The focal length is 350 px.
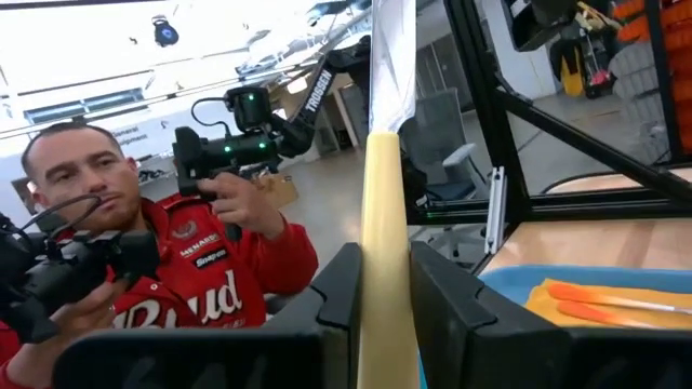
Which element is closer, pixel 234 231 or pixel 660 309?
pixel 660 309

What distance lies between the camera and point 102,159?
57.7 centimetres

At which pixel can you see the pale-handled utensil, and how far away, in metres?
[385,249], 0.100 metres

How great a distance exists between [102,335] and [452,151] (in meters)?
2.33

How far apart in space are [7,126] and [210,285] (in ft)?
16.34

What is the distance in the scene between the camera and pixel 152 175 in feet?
17.62

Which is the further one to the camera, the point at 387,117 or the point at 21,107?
the point at 21,107

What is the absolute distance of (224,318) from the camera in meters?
0.63

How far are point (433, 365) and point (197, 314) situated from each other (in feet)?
2.04

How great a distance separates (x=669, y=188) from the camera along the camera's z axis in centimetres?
46.2

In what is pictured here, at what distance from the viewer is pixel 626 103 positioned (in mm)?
2420

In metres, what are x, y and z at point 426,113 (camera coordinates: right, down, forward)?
(0.524, -0.553, 2.315)

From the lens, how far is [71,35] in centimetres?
395.8

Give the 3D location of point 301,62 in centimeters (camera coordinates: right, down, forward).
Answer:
(-70.6, -206.9, 533.4)

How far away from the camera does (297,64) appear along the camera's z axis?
534.9 cm

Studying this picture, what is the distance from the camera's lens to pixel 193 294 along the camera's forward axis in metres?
0.61

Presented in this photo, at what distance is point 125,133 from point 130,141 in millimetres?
115

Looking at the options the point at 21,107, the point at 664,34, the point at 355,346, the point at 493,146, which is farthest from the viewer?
the point at 21,107
